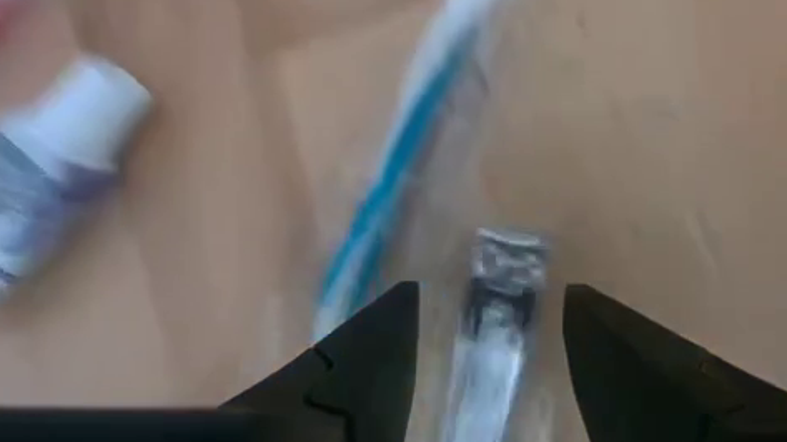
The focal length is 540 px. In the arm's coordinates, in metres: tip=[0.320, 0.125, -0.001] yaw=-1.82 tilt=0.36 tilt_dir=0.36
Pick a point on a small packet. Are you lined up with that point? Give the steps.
Small packet: at (490, 323)
Spot straight below the gripper: (510, 288)
Gap right in the image ~ -0.004 m
Gap up in the image ~ -0.008 m
Image right, in the arm's axes = (cos(yaw), sin(yaw)) = (cos(-1.82), sin(-1.82)) = (-0.247, -0.969)
Image up, in the arm's axes = (-sin(yaw), cos(yaw)) = (0.969, -0.247)
Move = gap right * image right + gap up * image up = -0.004 * (-0.247, -0.969) + (-0.008) * (0.969, -0.247) = (-0.007, 0.006) m
Goal = tip + move = (0.320, 0.125) + (-0.007, 0.006) = (0.313, 0.131) m
Distance to move = sqrt((-0.007)**2 + 0.006**2) = 0.009 m
Lined up (within 0.02 m)? 0.009 < 0.02, so yes
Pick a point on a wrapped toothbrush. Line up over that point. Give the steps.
Wrapped toothbrush: at (406, 142)
Spot straight below the gripper: (510, 288)
Gap right in the image ~ -0.023 m
Gap up in the image ~ 0.033 m
Image right, in the arm's axes = (cos(yaw), sin(yaw)) = (cos(-1.82), sin(-1.82)) = (-0.247, -0.969)
Image up, in the arm's axes = (-sin(yaw), cos(yaw)) = (0.969, -0.247)
Move = gap right * image right + gap up * image up = -0.023 * (-0.247, -0.969) + 0.033 * (0.969, -0.247) = (0.038, 0.014) m
Goal = tip + move = (0.320, 0.125) + (0.038, 0.014) = (0.358, 0.139) m
Distance to move = sqrt(0.038**2 + 0.014**2) = 0.040 m
Lined up before moving (within 0.02 m)? 0.040 >= 0.02, so no
